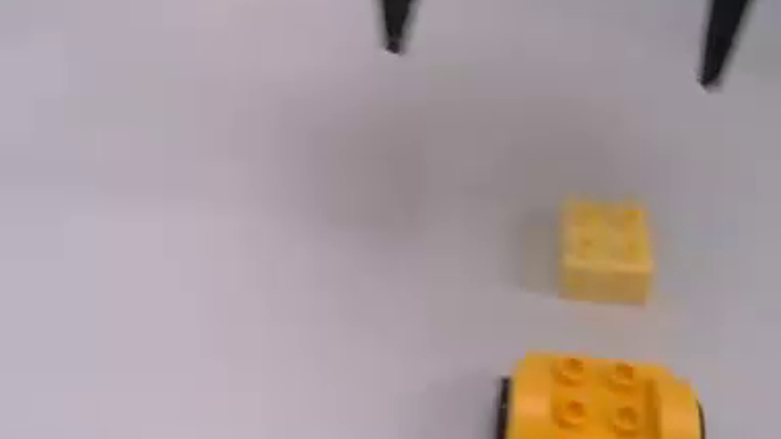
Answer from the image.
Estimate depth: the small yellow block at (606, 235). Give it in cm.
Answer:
30.8 cm.
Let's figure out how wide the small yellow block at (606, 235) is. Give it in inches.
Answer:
1.3 in.
